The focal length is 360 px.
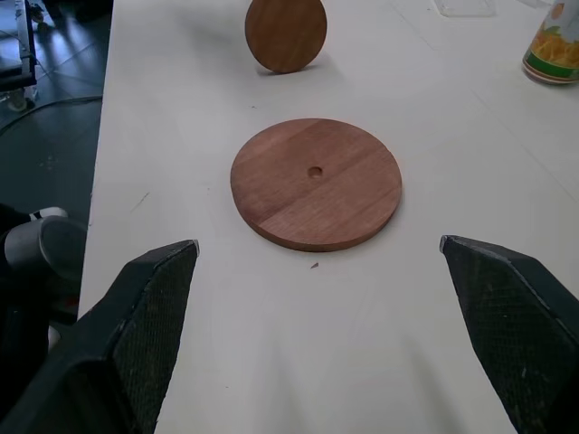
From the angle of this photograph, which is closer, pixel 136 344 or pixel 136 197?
pixel 136 344

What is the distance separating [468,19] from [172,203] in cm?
47.2

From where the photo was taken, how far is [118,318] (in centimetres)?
6.2

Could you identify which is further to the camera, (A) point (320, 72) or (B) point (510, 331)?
(A) point (320, 72)

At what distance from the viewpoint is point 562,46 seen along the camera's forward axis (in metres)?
0.36

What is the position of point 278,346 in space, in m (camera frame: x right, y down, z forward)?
(-0.004, 0.080, 0.220)

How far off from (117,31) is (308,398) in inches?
19.20

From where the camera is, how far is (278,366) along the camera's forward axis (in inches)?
8.41

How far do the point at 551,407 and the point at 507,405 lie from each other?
0.01m

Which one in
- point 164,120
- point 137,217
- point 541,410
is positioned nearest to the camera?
point 541,410

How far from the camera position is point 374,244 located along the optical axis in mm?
264

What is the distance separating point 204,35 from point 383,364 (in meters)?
0.43

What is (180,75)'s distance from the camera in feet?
1.30

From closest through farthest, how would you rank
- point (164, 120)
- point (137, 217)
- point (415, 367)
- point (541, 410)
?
point (541, 410), point (415, 367), point (137, 217), point (164, 120)

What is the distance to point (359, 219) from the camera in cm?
26.7

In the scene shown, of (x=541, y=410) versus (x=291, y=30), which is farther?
(x=291, y=30)

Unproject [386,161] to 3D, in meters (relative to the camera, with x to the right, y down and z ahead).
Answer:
(0.086, -0.047, 0.302)

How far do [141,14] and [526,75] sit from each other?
19.43 inches

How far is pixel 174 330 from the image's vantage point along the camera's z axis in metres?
0.08

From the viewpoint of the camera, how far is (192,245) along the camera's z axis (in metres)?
0.10

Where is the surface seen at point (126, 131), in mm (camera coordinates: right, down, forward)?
(-152, -82, 341)

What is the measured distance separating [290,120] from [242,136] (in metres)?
0.05

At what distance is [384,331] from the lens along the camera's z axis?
22.5cm
